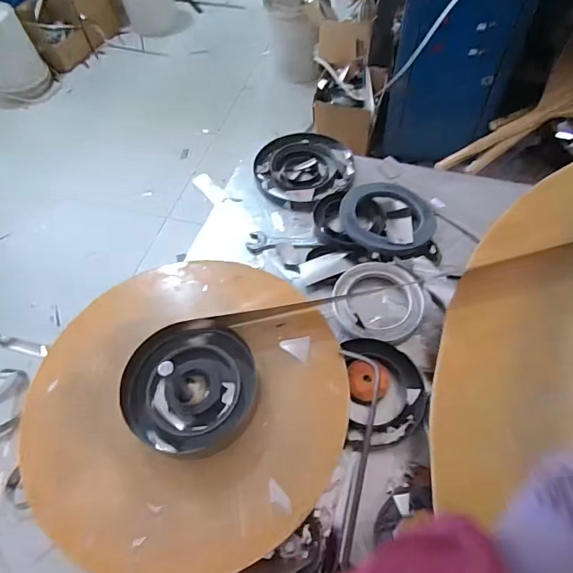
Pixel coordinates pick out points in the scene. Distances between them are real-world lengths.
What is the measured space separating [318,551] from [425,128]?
1.563 metres

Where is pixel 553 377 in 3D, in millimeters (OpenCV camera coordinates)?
(326, 110, 513)

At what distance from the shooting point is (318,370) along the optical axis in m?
0.536

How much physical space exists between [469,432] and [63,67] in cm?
277.3

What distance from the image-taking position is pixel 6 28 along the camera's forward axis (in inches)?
81.57

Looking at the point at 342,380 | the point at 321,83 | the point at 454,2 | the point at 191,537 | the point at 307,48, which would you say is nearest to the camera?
the point at 191,537

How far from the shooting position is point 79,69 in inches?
95.25

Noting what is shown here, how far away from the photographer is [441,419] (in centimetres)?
49.4

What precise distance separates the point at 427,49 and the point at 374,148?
43.4 centimetres

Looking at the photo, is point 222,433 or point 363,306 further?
point 363,306

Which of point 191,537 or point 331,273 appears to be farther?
point 331,273

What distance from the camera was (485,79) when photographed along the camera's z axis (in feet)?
4.909

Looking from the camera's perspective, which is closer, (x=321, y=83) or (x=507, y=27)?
(x=507, y=27)

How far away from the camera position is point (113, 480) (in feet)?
1.531

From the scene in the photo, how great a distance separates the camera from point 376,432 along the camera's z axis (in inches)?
21.33

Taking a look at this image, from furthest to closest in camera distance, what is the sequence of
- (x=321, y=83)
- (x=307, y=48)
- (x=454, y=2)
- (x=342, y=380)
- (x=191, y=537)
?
(x=307, y=48)
(x=321, y=83)
(x=454, y=2)
(x=342, y=380)
(x=191, y=537)

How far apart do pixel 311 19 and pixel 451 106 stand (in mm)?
811

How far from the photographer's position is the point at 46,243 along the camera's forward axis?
2.039m

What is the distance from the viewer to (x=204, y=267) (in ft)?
2.029

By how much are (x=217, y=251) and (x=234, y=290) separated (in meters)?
0.124

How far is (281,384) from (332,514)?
0.160 m

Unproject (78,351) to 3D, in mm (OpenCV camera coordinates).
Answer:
(-272, 85, 552)

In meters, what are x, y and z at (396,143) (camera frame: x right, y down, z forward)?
(0.450, -0.584, 1.719)
